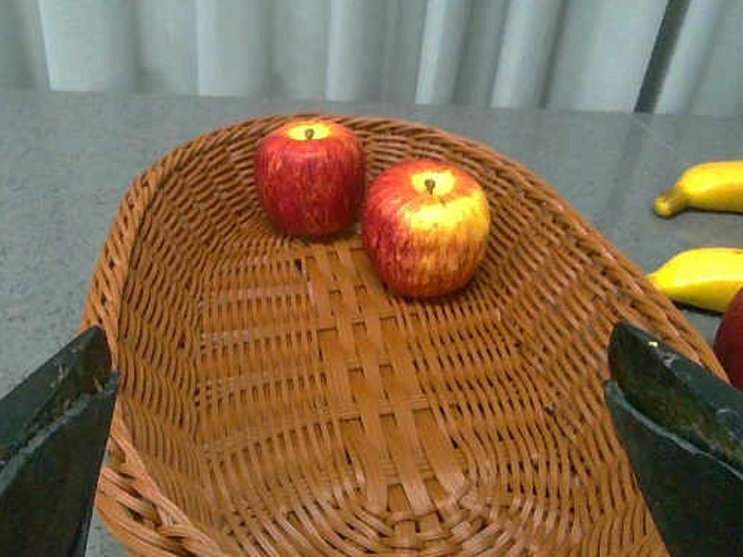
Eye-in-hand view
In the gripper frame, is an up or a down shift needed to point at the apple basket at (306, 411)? down
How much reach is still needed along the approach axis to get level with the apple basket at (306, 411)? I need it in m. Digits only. 0.104
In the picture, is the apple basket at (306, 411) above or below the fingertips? below
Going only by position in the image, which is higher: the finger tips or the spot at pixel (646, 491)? the finger tips
